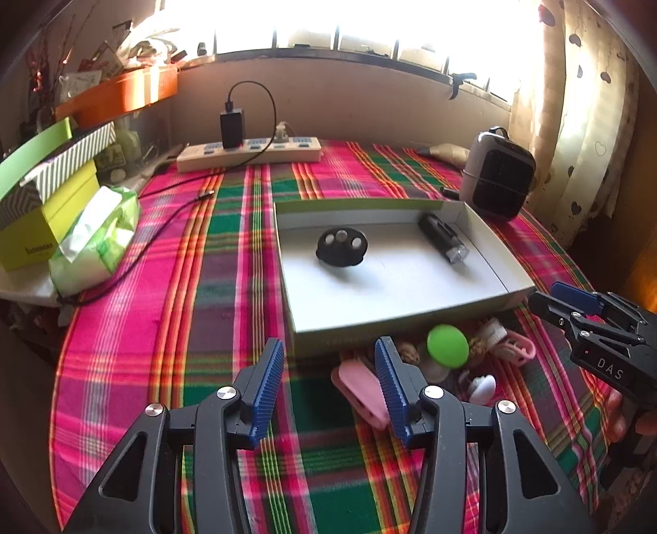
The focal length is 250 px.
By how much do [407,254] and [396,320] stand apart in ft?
0.376

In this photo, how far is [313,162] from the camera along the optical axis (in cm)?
39.9

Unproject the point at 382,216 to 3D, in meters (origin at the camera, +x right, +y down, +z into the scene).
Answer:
(0.062, -0.070, 0.274)

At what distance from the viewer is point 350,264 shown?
0.729 ft

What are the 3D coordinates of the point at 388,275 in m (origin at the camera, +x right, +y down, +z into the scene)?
(0.056, -0.004, 0.231)

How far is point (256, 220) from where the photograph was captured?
0.269 metres

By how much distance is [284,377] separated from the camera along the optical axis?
159mm

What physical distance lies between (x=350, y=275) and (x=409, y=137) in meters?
0.519

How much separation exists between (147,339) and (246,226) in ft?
0.512

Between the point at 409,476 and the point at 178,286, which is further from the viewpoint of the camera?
the point at 178,286

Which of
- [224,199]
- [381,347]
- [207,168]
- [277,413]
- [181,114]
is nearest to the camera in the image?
[381,347]

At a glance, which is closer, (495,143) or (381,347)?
(381,347)

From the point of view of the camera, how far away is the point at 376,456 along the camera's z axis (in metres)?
0.127

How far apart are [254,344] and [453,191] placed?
1.251ft

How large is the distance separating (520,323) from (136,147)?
26.05 inches

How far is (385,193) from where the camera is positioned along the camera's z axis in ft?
1.125

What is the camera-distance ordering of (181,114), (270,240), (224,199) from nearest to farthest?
(270,240), (224,199), (181,114)

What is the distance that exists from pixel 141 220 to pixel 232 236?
0.482ft

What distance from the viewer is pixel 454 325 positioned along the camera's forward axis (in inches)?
7.54

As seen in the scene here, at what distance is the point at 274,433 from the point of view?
0.436 feet

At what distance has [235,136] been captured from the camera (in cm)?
35.9

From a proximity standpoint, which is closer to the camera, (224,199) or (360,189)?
(224,199)

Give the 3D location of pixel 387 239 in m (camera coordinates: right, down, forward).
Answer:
(0.064, -0.043, 0.266)
